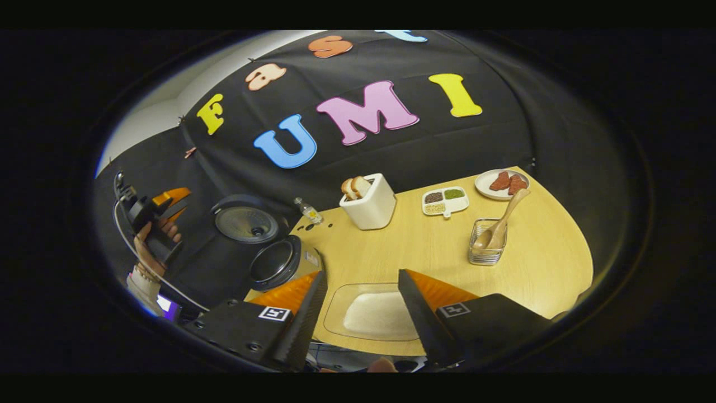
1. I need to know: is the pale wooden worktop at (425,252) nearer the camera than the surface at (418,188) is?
yes
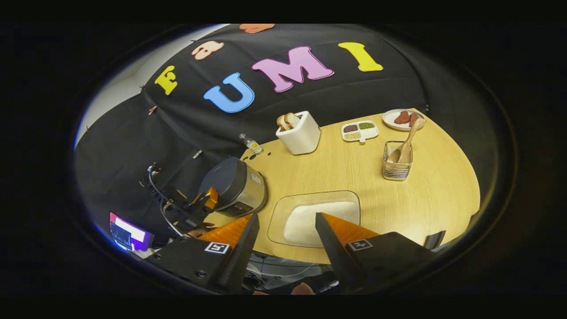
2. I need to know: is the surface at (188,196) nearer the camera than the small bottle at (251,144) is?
no
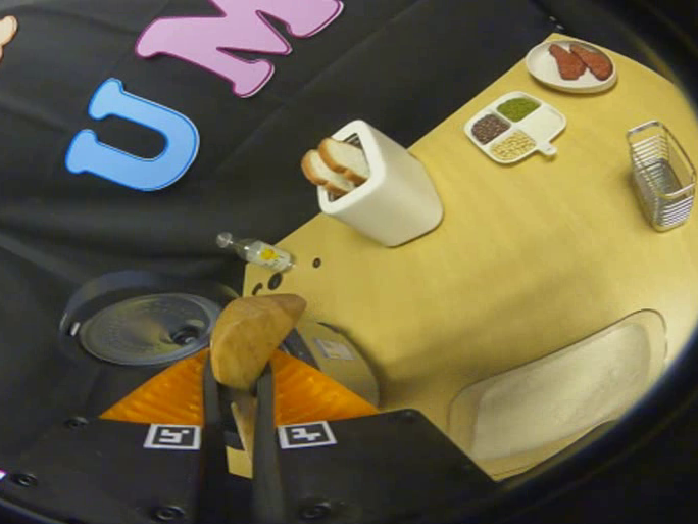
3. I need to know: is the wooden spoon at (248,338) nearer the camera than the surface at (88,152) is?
yes
